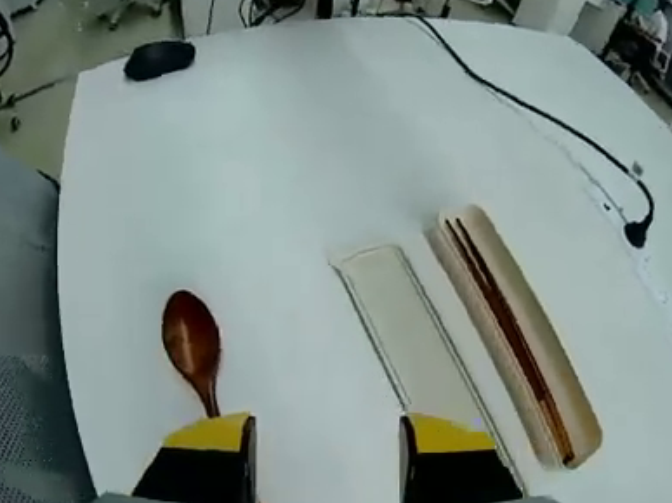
Q1. Can you tell how far the spot at pixel (x=523, y=415) is from the camera? Round it.
A1. 9 inches.

Q2. Depth estimate for the spot at pixel (x=278, y=342), please. Round it.
A2. 10 inches.

Q3. Next: the spot at pixel (x=419, y=181) or the spot at pixel (x=565, y=0), which is closer to the camera?
A3. The spot at pixel (x=419, y=181).

Q4. Please compare the spot at pixel (x=523, y=101) and the spot at pixel (x=619, y=339) and say which is nearer to the camera.
A4. The spot at pixel (x=619, y=339).

Q5. How much distance separates the camera from the spot at pixel (x=14, y=261)? Round it.
A5. 9 inches.

Q6. Distance of the spot at pixel (x=523, y=101) relative to the spot at pixel (x=565, y=0)? Round it.
A6. 135 inches.

